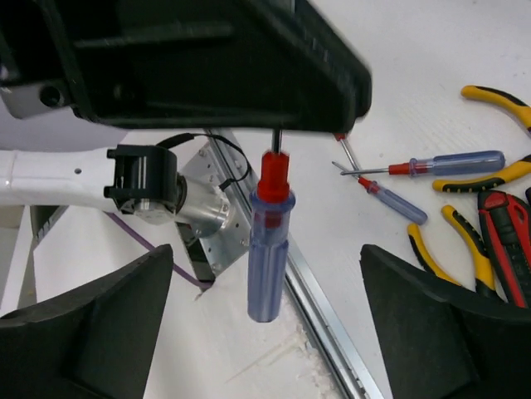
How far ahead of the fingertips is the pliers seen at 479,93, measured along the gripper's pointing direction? 20.4 centimeters
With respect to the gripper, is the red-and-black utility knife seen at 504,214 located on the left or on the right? Right
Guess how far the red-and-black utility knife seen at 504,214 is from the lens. 27.7 centimeters
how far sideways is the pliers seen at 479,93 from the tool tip Right: 20.8 centimeters
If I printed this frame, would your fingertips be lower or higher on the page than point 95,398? Higher
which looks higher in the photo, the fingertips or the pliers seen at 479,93 The pliers seen at 479,93
